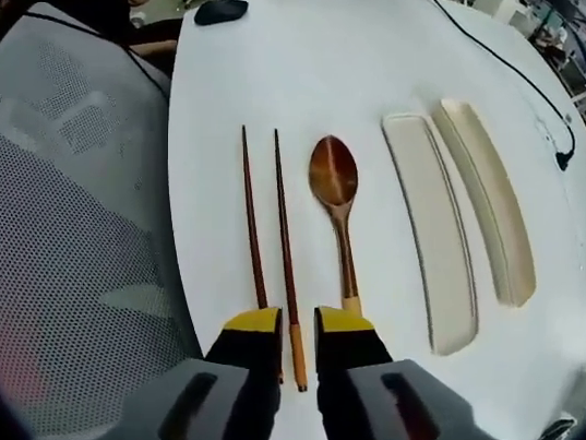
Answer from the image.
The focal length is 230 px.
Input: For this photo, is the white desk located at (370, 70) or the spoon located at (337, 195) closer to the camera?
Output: The spoon
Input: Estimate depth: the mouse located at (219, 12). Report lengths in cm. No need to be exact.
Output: 25 cm
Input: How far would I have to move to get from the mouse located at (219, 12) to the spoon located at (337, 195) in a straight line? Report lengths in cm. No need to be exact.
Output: 36 cm
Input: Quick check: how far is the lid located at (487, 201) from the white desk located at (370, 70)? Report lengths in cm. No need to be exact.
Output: 20 cm
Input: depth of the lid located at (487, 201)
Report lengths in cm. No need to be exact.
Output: 17 cm
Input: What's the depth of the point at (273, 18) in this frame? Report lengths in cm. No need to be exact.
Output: 26 cm
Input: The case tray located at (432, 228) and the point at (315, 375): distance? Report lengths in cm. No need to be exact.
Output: 16 cm
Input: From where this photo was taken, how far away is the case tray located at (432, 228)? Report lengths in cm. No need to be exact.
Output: 18 cm
